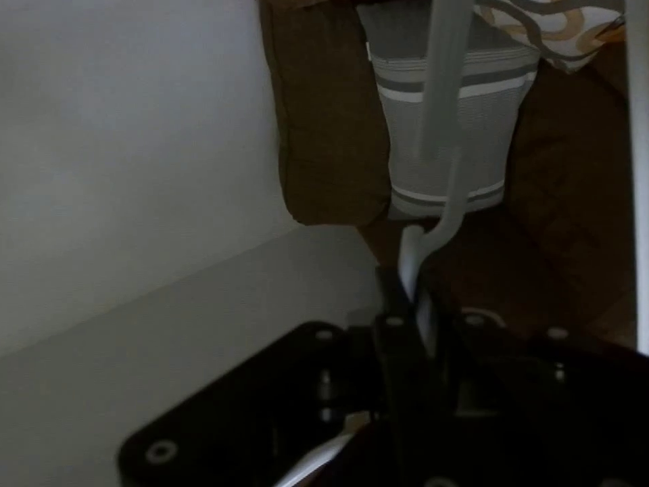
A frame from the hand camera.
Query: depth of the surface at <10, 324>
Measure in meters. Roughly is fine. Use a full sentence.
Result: The picture puts the surface at <10, 324> at a depth of 1.5 metres.
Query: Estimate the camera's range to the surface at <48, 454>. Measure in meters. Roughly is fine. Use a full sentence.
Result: The depth of the surface at <48, 454> is 1.4 metres.
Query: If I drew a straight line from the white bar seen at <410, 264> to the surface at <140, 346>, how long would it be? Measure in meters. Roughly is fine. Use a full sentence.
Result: In the real scene, the white bar seen at <410, 264> and the surface at <140, 346> are separated by 1.6 metres, point to point.
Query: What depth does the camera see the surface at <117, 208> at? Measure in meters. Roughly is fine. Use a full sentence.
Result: The depth of the surface at <117, 208> is 1.4 metres.
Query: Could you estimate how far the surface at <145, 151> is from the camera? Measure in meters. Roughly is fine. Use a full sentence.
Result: The surface at <145, 151> has a depth from the camera of 1.3 metres.
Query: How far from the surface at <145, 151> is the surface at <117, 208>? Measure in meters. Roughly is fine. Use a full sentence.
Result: A straight line from the surface at <117, 208> to the surface at <145, 151> would be 0.2 metres long.
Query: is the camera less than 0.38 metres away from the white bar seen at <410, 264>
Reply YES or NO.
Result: YES
